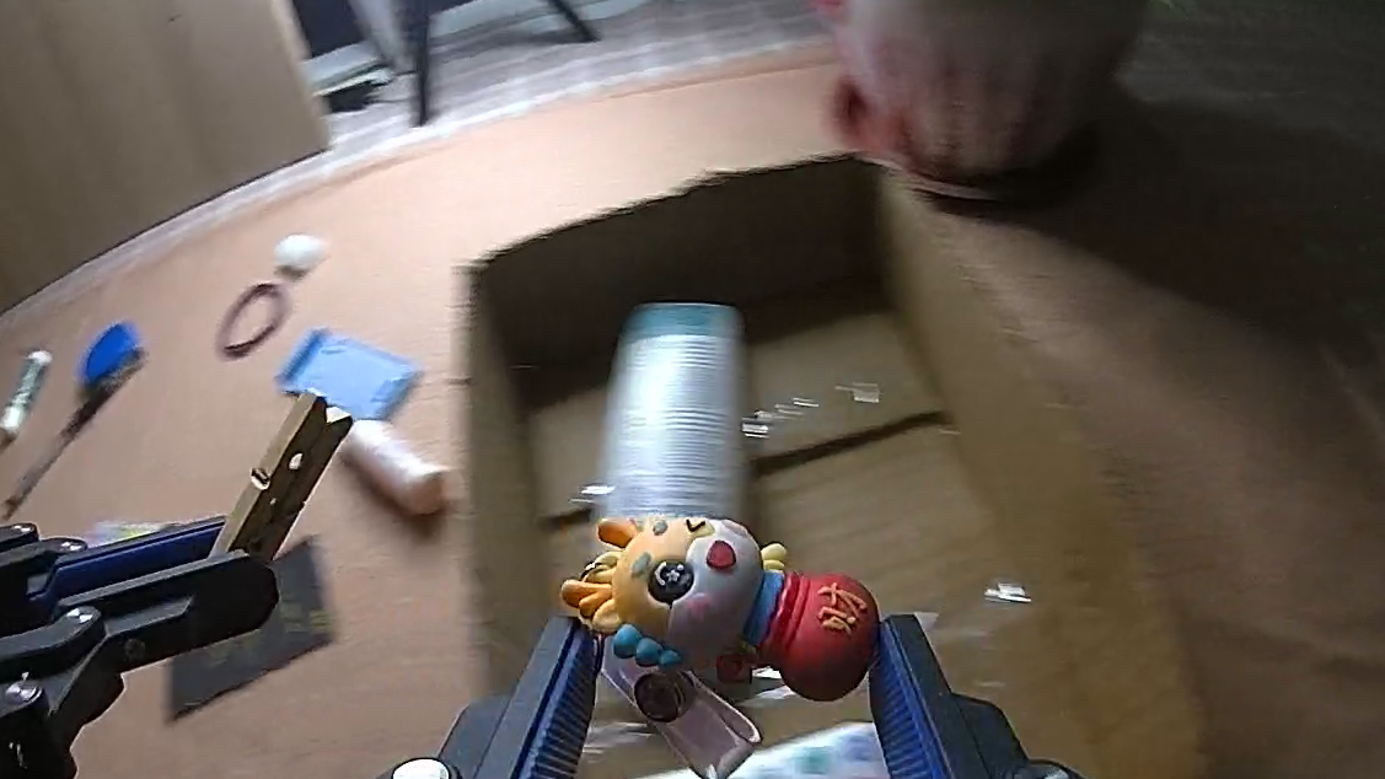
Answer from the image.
Which side of the frame, right or left, holds the cardboard box located at <912, 460>?
a: right
b: left
a

Suppose the picture is shown in a mirror. Does the cardboard box located at <912, 460> then appear on the left?
a: no
b: yes
b

